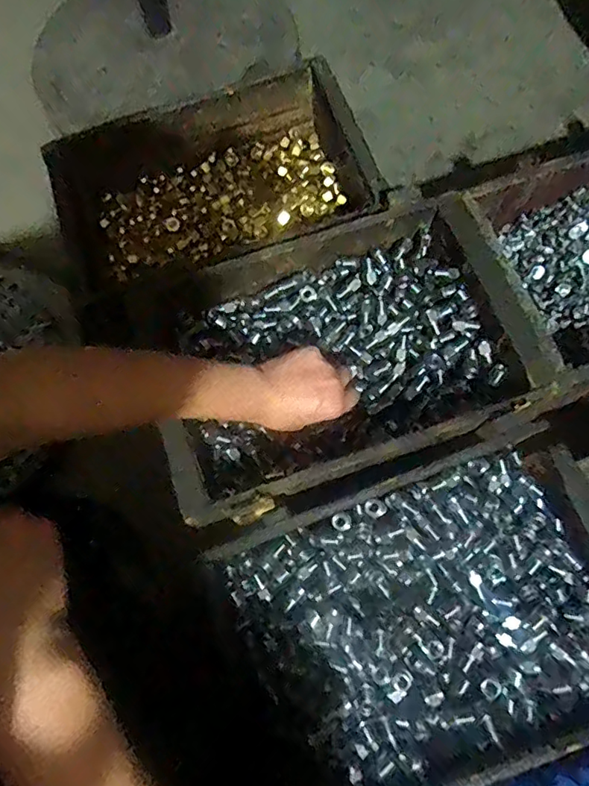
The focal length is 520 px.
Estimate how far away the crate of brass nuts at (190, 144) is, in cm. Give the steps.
Edge pixels: (59, 227), (362, 135)
Physical span ≈ 38.4 cm
Span in pixels = sqrt((362 - 59)^2 + (227 - 135)^2) = 317 px
Distance = focal length * physical span / span in pixels = 520 * 38.4 / 317 = 63.0 cm
